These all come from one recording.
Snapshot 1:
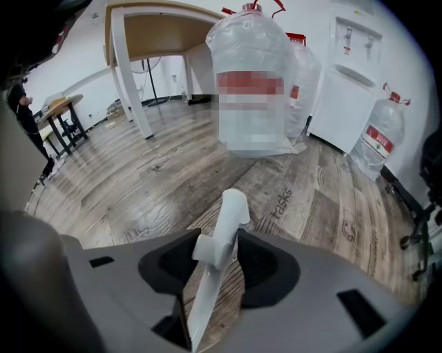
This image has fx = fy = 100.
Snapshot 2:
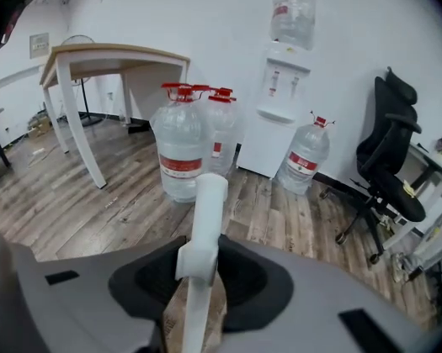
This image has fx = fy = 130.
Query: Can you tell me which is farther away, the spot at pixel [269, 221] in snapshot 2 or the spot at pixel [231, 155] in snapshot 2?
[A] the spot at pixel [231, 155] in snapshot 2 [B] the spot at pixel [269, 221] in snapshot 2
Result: [A]
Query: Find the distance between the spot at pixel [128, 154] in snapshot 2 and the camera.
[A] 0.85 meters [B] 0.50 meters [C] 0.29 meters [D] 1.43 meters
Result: [A]
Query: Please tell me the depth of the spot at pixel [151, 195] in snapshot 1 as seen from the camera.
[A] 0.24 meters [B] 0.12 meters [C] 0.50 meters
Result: [A]
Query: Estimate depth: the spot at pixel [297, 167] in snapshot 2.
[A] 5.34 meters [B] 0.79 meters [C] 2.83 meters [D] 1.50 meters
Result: [B]
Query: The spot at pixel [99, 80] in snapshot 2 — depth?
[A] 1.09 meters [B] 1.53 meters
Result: [A]
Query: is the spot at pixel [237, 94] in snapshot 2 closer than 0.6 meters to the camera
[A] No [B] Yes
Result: [A]
